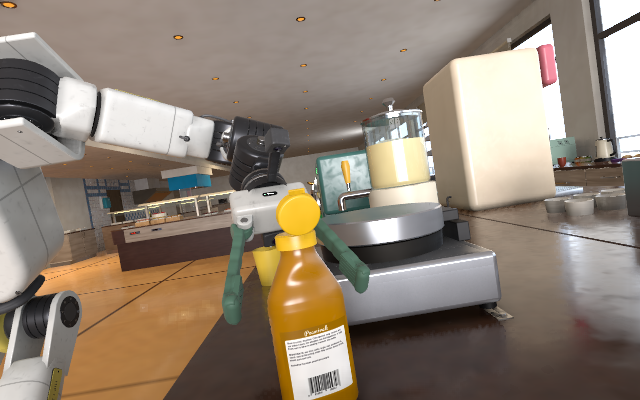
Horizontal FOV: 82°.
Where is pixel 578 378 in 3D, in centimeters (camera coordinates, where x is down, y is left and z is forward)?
(15.9, -23.1, 32.7)

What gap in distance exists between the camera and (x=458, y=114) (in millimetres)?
1458

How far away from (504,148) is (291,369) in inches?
55.45

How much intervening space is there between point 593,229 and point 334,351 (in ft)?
2.761

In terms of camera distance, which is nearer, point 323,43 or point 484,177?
point 484,177

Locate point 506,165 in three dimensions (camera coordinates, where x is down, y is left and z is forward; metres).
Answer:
(-0.137, -0.742, 1.457)

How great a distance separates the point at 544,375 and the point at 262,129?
485 millimetres

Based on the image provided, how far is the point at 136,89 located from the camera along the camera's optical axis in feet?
18.585

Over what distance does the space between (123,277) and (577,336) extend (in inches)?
286.47

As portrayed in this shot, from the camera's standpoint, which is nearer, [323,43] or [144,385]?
[144,385]

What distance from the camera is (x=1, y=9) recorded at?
3.119 m

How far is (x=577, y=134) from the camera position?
429.3 cm

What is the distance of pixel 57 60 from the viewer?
0.687 metres

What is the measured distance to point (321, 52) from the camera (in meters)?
5.323

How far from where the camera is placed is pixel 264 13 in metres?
3.904

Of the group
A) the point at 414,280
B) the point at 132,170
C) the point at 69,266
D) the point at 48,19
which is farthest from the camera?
the point at 132,170

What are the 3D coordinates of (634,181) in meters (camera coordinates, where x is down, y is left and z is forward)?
(-0.046, -0.785, 0.914)

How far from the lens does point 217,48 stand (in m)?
4.612

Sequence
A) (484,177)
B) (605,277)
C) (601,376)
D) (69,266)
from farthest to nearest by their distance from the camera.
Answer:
(69,266), (484,177), (605,277), (601,376)

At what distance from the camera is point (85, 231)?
10.588 metres

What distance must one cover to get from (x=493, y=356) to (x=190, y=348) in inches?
112.76

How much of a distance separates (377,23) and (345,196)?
431.4cm

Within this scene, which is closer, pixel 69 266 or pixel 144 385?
pixel 144 385
